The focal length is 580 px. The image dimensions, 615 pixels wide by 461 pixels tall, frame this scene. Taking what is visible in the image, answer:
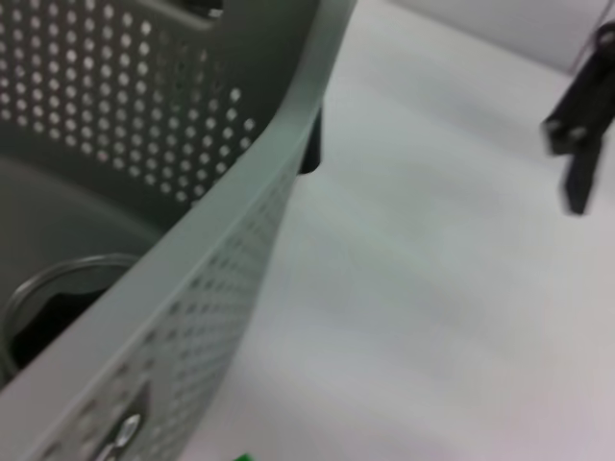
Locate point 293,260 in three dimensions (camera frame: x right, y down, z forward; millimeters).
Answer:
(-4, 16, 350)

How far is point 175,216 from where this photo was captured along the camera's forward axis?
0.323 meters

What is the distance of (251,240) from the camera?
0.194m

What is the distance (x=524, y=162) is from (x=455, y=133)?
0.064 metres

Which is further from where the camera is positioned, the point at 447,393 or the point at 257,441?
the point at 447,393

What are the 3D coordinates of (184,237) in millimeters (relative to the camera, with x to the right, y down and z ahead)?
(-24, 1, 119)

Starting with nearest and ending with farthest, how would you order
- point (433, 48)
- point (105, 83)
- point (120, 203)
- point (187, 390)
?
point (187, 390) < point (105, 83) < point (120, 203) < point (433, 48)

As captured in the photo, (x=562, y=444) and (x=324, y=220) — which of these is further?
(x=324, y=220)

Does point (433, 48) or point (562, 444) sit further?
point (433, 48)

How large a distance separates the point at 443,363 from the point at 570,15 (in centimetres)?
54.0

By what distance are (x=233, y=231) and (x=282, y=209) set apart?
0.107 meters

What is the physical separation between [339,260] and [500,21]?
1.643 ft

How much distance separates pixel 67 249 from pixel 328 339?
0.146 meters

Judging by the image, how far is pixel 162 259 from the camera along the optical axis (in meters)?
0.113

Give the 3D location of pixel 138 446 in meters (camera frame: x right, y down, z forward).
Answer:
(-0.044, 0.057, 0.159)

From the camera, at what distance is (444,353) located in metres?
0.324

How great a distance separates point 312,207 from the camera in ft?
1.289

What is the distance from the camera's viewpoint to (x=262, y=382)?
0.282 m

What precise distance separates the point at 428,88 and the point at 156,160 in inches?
13.89

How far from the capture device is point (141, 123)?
0.301 metres

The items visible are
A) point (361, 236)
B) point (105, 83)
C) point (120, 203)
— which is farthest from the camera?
point (361, 236)

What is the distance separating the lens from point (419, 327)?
334mm

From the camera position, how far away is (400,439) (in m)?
0.277
